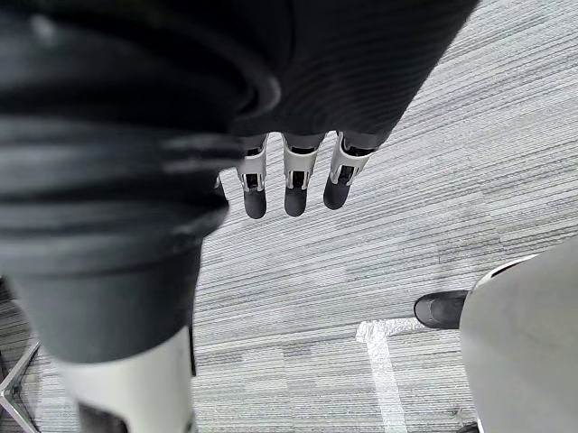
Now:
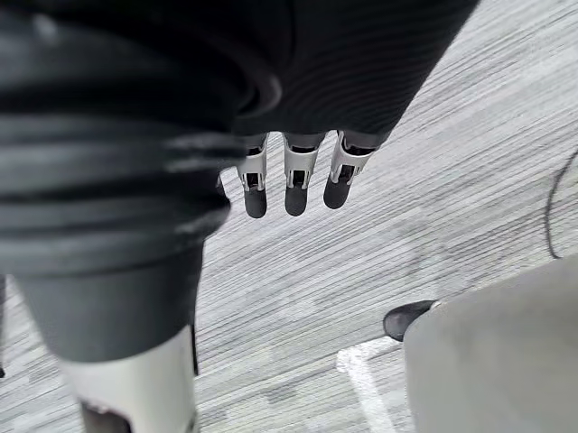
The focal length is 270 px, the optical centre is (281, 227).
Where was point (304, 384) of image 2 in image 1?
[320, 346]
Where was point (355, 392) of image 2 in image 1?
[369, 363]
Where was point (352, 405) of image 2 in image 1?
[364, 374]
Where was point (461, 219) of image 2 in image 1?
[523, 214]
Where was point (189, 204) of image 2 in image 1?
on the gripper
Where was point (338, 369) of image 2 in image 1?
[356, 338]
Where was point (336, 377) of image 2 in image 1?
[353, 346]
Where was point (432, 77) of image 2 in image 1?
[525, 53]
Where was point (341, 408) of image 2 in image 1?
[353, 374]
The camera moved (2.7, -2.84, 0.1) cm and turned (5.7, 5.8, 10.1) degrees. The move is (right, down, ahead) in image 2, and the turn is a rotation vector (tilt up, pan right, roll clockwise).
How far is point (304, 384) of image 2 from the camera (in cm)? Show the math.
Match in image 1: (320, 346)
Lens distortion: small
Corrected for the turn = (320, 346) rotated by (-5.7, -5.8, -10.1) degrees = (317, 371)
Parallax in x = 317 - 304 = 13 px
Pixels from centre = 317 - 281 = 36 px
Depth = (focal length * move right - pixels from centre * move ahead) / parallax = (270 * 2.7 - 36 * 0.1) / 13 = (729 - 3.6) / 13 = 725.4 / 13 = 55.8 cm
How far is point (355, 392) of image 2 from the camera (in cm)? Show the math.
Match in image 1: (369, 363)
Lens distortion: small
Corrected for the turn = (369, 363) rotated by (-5.7, -5.8, -10.1) degrees = (369, 377)
Parallax in y = 377 - 392 = -15 px
Pixels from centre = 377 - 227 = 150 px
Depth = (focal length * move down - pixels from centre * move ahead) / parallax = (270 * (-2.84) - 150 * 0.1) / (-15) = (-766.8 - 15) / (-15) = -781.8 / (-15) = 52.1 cm
